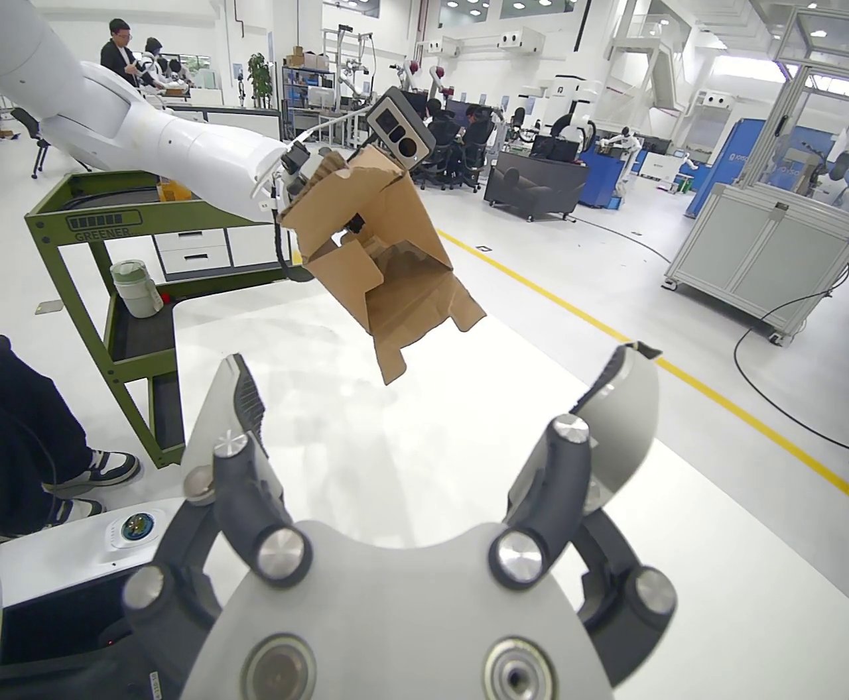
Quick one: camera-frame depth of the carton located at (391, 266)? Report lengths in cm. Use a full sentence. The z-distance from the camera to the carton located at (391, 266) is 25.0cm.
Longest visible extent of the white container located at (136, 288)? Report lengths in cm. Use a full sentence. Measured end to end, the white container located at (136, 288) is approximately 14.8cm.
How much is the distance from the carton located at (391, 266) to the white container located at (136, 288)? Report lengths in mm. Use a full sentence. The actual distance between the carton located at (391, 266) and the white container located at (136, 288) is close to 846mm.
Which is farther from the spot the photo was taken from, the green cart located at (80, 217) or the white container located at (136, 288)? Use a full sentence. Between the green cart located at (80, 217) and the white container located at (136, 288), the greater distance from the camera belongs to the white container.
